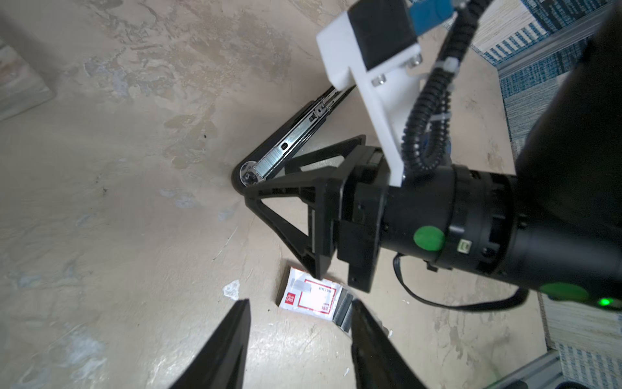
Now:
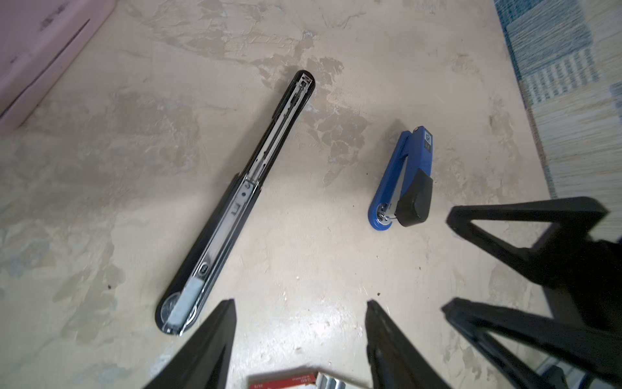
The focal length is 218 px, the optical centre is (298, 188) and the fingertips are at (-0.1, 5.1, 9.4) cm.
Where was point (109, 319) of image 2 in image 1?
[199, 159]
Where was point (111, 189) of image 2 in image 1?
[223, 69]
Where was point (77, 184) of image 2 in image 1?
[202, 54]
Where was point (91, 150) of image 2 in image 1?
[218, 37]
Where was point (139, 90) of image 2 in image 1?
[257, 15]
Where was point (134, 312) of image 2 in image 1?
[217, 164]
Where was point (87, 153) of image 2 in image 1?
[214, 37]
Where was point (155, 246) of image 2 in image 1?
[244, 124]
